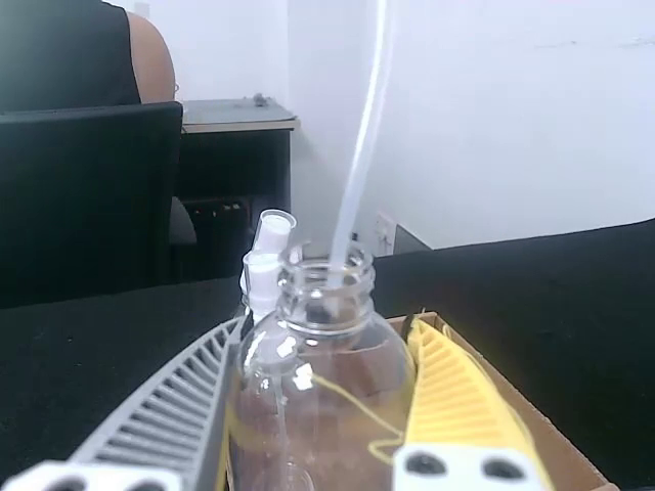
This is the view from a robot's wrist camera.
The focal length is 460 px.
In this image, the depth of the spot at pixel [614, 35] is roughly 588 mm.
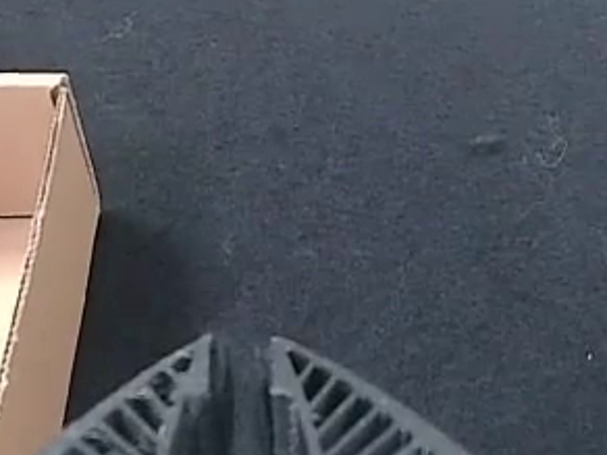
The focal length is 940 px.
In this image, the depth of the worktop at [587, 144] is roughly 271 mm.
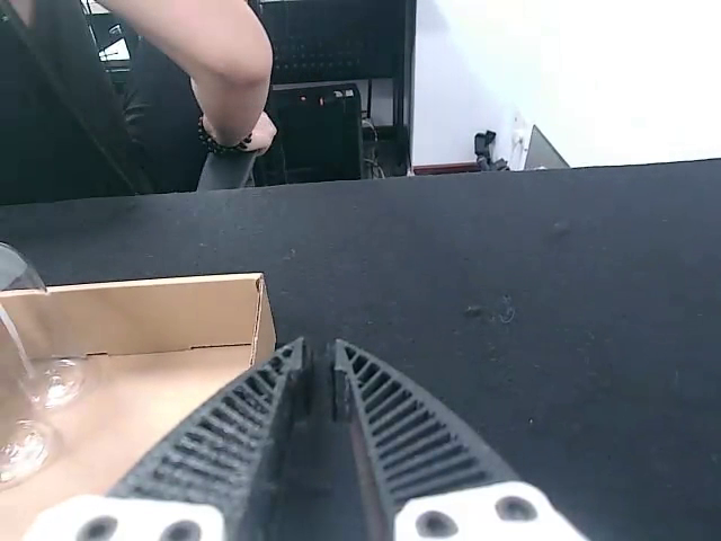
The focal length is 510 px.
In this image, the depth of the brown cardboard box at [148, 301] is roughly 275 mm.
